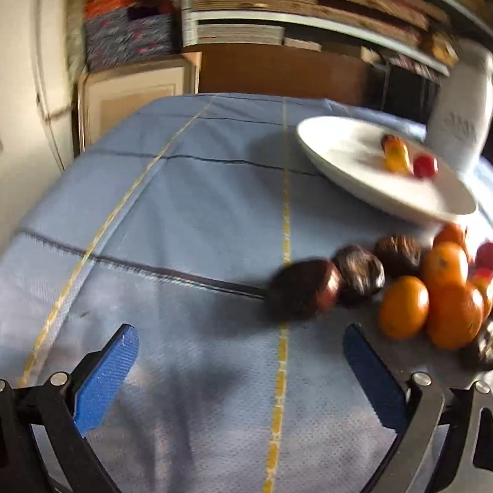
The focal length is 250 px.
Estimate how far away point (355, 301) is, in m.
0.15
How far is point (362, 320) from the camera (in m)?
0.15
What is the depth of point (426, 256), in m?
0.16
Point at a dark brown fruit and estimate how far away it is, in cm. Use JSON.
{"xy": [303, 291], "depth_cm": 12.9}
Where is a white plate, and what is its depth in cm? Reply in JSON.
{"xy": [344, 147], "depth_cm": 31.3}
